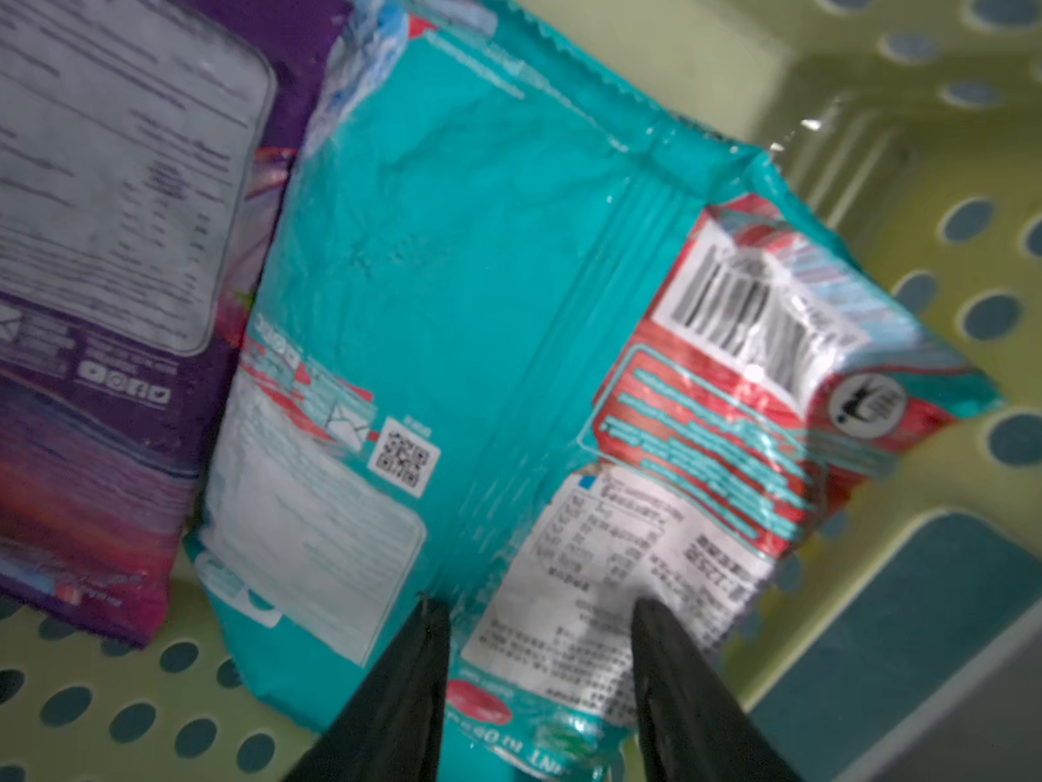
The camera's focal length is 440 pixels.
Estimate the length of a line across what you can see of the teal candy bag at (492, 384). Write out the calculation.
Real size: about 15.6 cm
Edge pixels: (229, 645), (737, 144)
Size in pixels = sqrt((737 - 229)^2 + (645 - 144)^2) = 713 px
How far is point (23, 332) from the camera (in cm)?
8.5
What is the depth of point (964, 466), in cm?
7.1
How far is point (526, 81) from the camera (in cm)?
6.9
